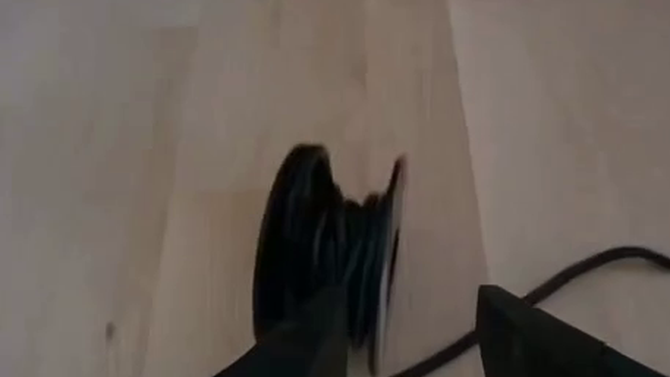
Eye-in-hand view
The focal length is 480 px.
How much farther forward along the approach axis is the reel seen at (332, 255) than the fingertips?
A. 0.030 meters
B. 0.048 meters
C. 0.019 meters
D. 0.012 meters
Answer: A
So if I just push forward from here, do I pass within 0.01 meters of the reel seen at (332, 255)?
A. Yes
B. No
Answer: B
